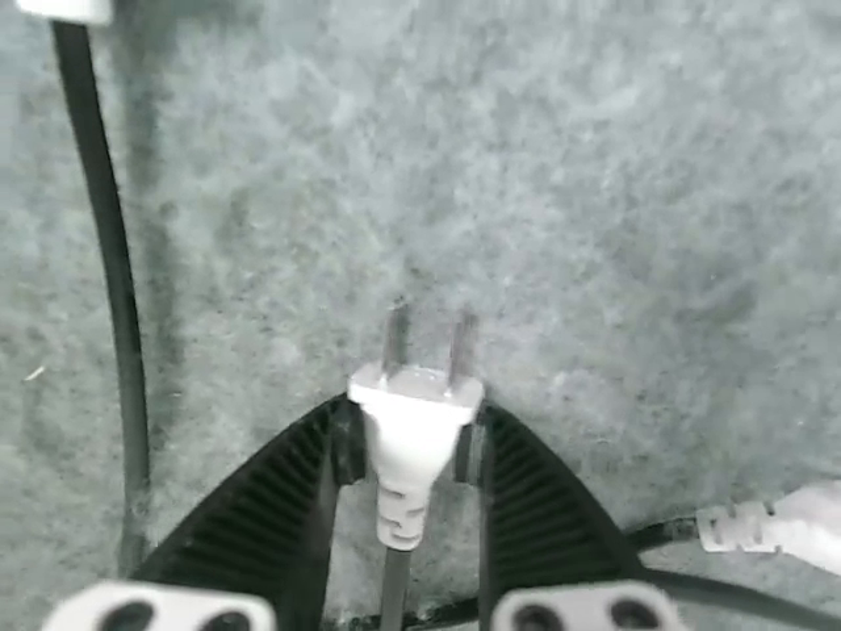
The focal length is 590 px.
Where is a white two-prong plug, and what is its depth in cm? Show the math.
Location: (418, 408)
Endpoints: (352, 400), (455, 446)
Apparent size = √((455 - 352)² + (446 - 400)²) = 113 px
True size ≈ 2.2 cm
Depth = focal length · true size / apparent size = 590 · 2.2 / 113 = 11.5 cm
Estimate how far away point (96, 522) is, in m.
0.142
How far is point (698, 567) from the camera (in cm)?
14.4
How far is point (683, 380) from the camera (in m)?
0.120
